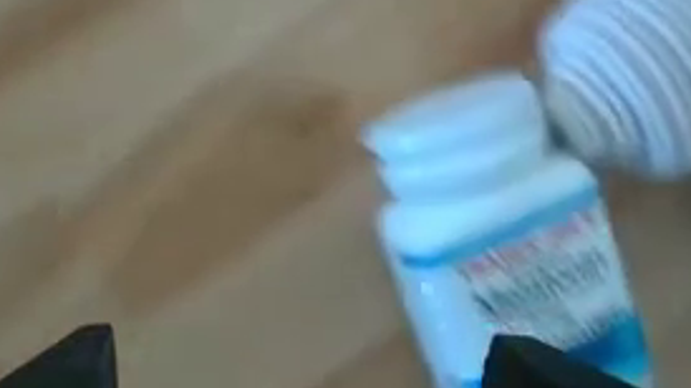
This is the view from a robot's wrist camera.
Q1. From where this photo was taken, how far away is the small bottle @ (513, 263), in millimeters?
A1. 203 millimeters

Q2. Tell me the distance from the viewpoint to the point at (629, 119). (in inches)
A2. 7.8 inches

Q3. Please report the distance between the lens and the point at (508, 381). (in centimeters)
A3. 9.9 centimeters

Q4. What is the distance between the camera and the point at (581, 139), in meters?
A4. 0.205 meters

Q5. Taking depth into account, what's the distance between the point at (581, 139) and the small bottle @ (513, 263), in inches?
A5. 1.3 inches

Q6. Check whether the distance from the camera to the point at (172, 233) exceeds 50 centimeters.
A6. No

